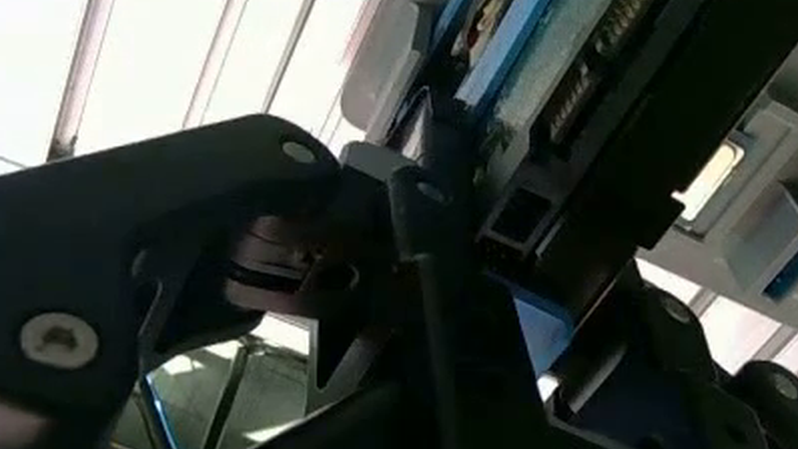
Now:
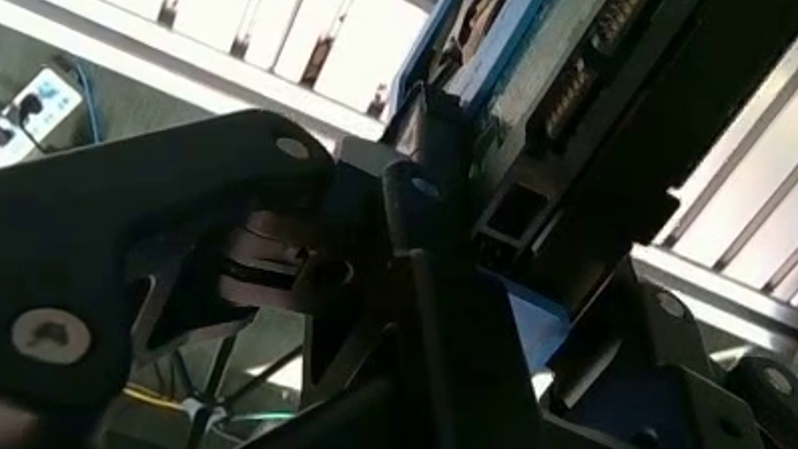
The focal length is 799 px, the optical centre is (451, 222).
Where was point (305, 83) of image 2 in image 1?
hidden
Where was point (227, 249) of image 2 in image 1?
on the gripper
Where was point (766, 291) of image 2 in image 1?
out of view
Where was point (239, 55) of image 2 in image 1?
hidden
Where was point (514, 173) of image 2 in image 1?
moved
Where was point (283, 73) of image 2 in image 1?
hidden
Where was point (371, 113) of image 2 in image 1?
hidden
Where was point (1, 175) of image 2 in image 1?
on the gripper
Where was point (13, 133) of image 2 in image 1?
out of view
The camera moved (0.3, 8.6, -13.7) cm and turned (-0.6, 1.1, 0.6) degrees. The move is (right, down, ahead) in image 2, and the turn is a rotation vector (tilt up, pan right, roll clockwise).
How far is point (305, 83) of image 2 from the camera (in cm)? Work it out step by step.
Match in image 1: hidden, so can't triangulate
Estimated depth ≈ 44.3 cm
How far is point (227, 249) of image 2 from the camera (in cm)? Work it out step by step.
Match in image 1: it moves with the camera, so can't triangulate
Estimated depth ≈ 10.6 cm
